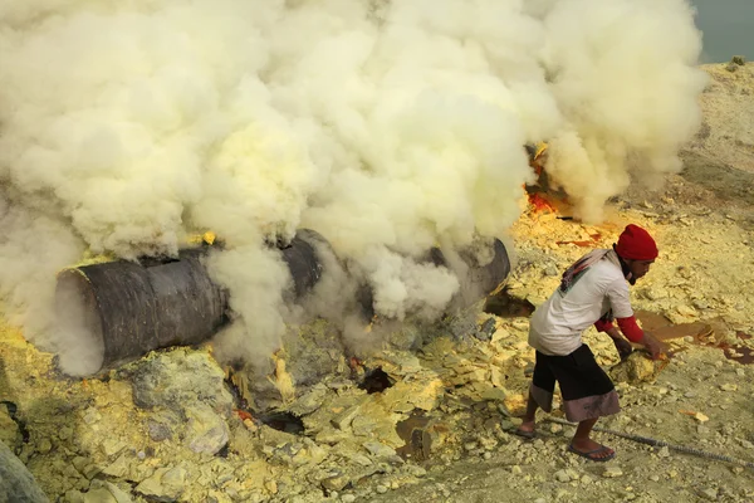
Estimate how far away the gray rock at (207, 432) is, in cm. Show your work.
Endpoints: (206, 404), (206, 455)
Physical span ≈ 31.6 cm
Apparent span = 455 − 404 = 51 px
Focal length ≈ 660 px
Distance from the camera = focal length × physical span / apparent span = 660 × 31.6 / 51 = 408.9 cm
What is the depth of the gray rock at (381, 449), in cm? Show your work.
Endpoints: (363, 443), (394, 456)
Physical span ≈ 22.5 cm
Apparent span = √((394 − 363)² + (456 − 443)²) = 34 px
Distance from the camera = focal length × physical span / apparent span = 660 × 22.5 / 34 = 436.8 cm
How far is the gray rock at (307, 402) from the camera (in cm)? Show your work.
Endpoints: (293, 415), (327, 387)
Physical span ≈ 32.7 cm
Apparent span = √((327 − 293)² + (415 − 387)²) = 44 px
Distance from the camera = focal length × physical span / apparent span = 660 × 32.7 / 44 = 490.5 cm
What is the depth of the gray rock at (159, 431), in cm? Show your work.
Endpoints: (147, 431), (171, 431)
Physical span ≈ 14.5 cm
Apparent span = 171 − 147 = 24 px
Distance from the camera = focal length × physical span / apparent span = 660 × 14.5 / 24 = 398.8 cm
